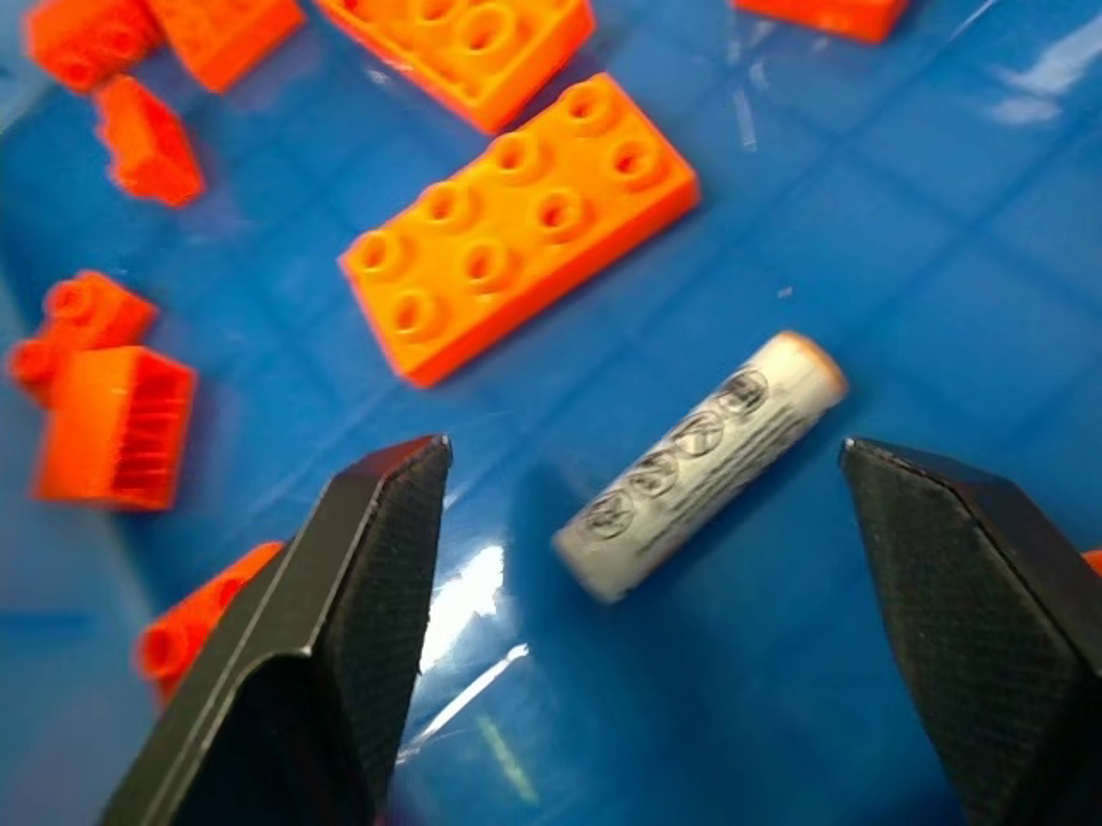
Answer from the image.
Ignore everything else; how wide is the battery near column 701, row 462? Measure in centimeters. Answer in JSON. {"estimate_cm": 1.4}
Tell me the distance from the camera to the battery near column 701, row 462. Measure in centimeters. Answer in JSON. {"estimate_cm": 10.4}
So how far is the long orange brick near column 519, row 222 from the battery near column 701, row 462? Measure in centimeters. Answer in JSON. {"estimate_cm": 5.7}
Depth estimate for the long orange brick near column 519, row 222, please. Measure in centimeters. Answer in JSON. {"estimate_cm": 12.8}
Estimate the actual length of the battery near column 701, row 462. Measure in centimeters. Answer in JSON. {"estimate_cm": 5.2}
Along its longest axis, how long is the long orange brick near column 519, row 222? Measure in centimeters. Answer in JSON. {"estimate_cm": 6.5}
